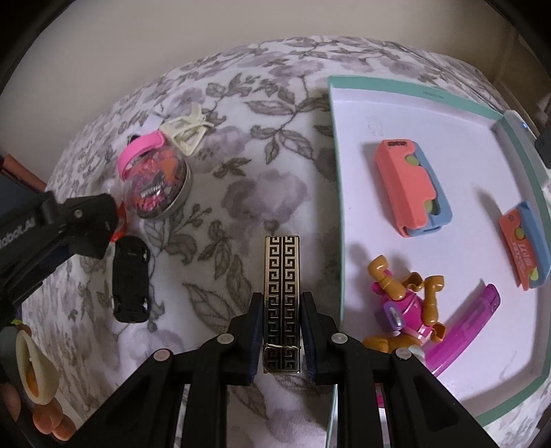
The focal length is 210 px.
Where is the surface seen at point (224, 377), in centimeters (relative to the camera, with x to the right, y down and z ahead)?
(-1.9, 4.7, 6.1)

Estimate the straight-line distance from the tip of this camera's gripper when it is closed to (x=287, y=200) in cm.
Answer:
7.0

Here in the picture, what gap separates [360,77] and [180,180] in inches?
7.35

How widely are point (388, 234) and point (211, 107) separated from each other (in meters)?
0.233

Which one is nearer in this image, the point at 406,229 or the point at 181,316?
the point at 406,229

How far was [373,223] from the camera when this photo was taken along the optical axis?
0.129 m

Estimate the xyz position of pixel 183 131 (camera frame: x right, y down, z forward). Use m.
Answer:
(-0.089, -0.103, 0.162)

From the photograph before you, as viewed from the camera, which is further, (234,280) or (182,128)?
(182,128)

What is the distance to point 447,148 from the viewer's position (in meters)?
0.132

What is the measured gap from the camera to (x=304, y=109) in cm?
17.5

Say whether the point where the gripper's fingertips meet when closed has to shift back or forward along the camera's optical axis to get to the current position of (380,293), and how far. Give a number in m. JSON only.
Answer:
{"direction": "back", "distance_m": 0.024}

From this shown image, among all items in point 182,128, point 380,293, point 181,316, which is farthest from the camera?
point 182,128

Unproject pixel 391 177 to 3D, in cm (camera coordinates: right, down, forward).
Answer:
(7.3, -4.3, 12.0)

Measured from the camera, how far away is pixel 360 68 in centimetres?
18.5

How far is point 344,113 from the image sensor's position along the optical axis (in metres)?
0.161

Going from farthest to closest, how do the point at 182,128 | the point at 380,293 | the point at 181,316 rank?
the point at 182,128 → the point at 181,316 → the point at 380,293

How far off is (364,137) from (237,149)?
0.365 feet

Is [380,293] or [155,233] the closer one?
[380,293]

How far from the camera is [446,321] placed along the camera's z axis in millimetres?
100

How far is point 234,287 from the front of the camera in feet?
0.456

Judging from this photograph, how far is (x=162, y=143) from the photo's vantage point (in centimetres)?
16.4

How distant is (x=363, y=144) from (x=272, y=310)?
0.141 m

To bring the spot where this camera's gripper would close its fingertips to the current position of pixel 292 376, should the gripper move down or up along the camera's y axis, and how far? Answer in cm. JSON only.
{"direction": "down", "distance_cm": 4.8}

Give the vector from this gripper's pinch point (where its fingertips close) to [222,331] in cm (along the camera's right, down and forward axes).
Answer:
(-4.0, 2.3, 0.2)

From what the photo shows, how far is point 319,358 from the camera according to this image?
0.226 feet

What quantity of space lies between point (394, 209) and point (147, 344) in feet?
0.706

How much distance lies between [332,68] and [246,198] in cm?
20.7
